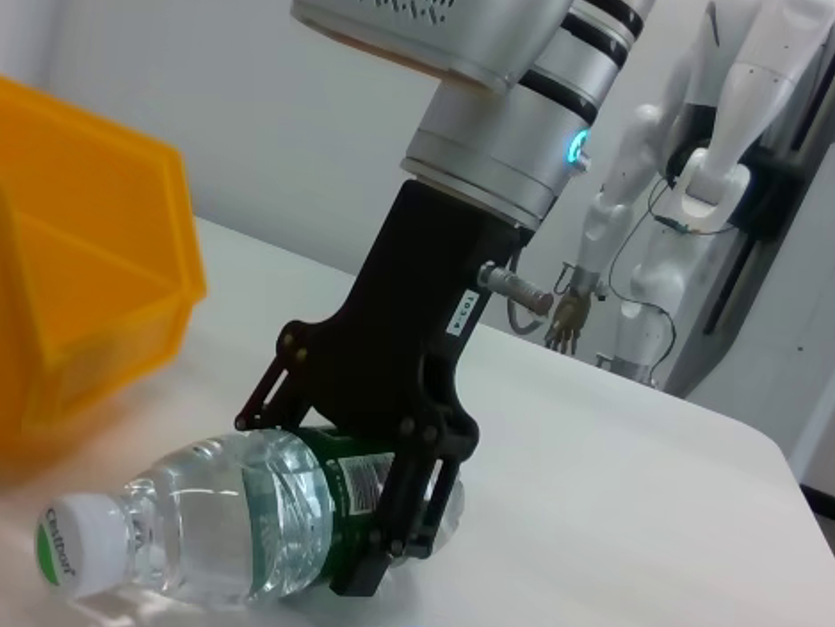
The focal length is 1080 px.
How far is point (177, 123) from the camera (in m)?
0.866
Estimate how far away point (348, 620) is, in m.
0.411
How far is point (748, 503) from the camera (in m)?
0.646
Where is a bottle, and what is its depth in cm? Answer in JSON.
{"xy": [239, 519], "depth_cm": 35.1}
